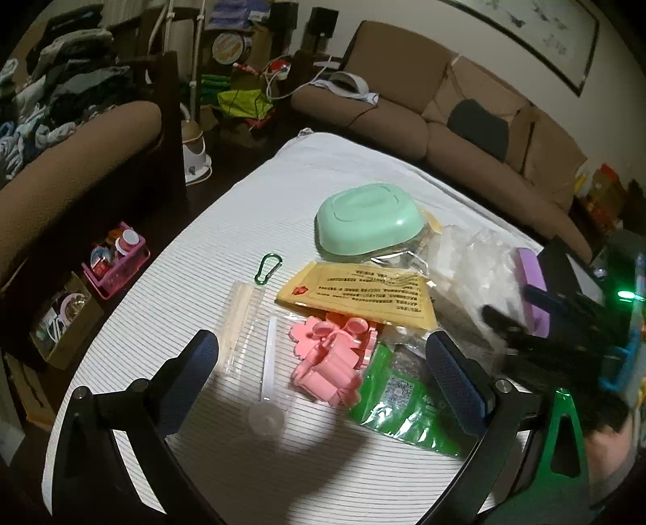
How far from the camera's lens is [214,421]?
0.15 metres

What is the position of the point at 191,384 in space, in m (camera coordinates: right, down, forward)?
(-0.049, 0.047, 0.077)

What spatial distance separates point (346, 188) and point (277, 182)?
111 millimetres

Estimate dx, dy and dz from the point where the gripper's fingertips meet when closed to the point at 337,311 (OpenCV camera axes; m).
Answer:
(0.014, 0.008, 0.077)

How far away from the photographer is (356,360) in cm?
18.0

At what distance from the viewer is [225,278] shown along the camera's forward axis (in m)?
0.24

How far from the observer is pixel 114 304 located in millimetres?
509

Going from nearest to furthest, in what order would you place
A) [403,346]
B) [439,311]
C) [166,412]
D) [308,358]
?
[166,412]
[308,358]
[403,346]
[439,311]

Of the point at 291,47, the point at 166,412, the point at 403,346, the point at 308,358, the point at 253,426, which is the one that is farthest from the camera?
the point at 291,47

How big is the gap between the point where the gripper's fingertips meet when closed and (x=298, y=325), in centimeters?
9.3

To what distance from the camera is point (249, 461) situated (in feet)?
0.45

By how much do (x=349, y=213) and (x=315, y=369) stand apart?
17.3 centimetres

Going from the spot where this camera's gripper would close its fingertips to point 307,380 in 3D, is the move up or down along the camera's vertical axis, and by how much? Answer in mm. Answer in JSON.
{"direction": "down", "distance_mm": 49}

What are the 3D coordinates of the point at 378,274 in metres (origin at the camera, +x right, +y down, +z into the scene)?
(0.051, 0.012, 0.220)

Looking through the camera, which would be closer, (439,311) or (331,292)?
(331,292)

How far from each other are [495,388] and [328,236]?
0.737 ft

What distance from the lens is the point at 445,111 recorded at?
40.88 inches

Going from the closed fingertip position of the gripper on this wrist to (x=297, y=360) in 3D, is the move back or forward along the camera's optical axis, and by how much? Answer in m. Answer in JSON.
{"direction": "forward", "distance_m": 0.071}

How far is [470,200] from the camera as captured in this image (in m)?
0.48

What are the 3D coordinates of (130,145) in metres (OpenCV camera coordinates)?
(-0.501, -0.303, 0.460)

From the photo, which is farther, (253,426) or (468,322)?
(468,322)

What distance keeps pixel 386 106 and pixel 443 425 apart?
1.22 meters

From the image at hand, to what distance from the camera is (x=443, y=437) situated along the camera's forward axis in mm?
170

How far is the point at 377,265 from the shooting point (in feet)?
0.78

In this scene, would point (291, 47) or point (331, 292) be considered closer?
point (331, 292)

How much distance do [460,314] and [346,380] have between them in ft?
0.47

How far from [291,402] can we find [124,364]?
0.15 meters
